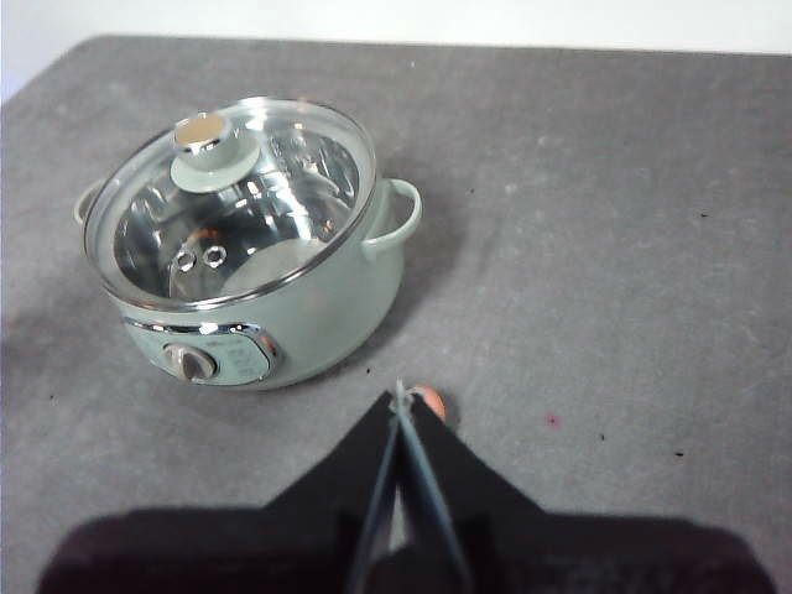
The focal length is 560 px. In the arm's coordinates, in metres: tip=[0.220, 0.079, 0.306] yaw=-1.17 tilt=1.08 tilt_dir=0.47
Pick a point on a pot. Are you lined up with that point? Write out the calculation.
Pot: at (309, 311)
Spot straight below the gripper: below the picture
Offset right in the picture ≈ -0.095 m
Offset up in the picture ≈ 0.189 m
Picture right, in the arm's axes = (cos(yaw), sin(yaw)) = (cos(-1.17), sin(-1.17)) = (0.390, -0.921)
Picture up, in the arm's axes = (-sin(yaw), cos(yaw)) = (0.921, 0.390)
Move = offset right × picture right + offset up × picture up = -0.095 × (0.390, -0.921) + 0.189 × (0.921, 0.390) = (0.137, 0.161) m
Goal = tip + move = (0.220, 0.079) + (0.137, 0.161) = (0.357, 0.240) m
Distance to move = √(0.137² + 0.161²) = 0.211 m
Lined up (within 0.02 m)? 0.211 ≥ 0.02, so no
